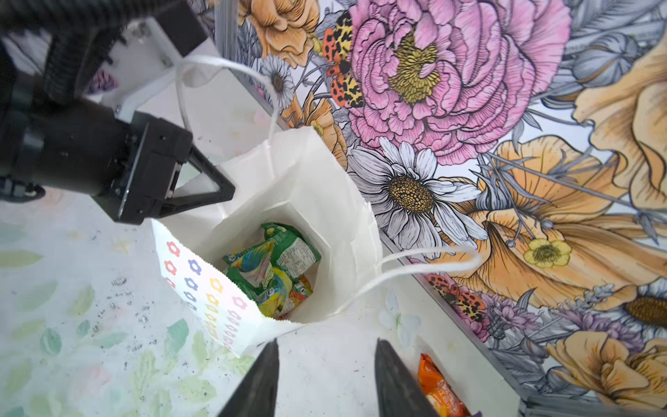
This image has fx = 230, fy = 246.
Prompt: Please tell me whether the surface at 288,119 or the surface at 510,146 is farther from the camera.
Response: The surface at 288,119

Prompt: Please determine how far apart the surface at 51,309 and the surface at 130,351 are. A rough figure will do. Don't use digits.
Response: Five inches

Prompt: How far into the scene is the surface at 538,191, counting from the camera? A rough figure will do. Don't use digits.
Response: Fifteen inches

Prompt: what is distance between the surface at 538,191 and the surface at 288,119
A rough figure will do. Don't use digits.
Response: Twenty-three inches

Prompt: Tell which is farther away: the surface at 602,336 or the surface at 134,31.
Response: The surface at 602,336

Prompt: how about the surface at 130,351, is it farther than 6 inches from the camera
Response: Yep

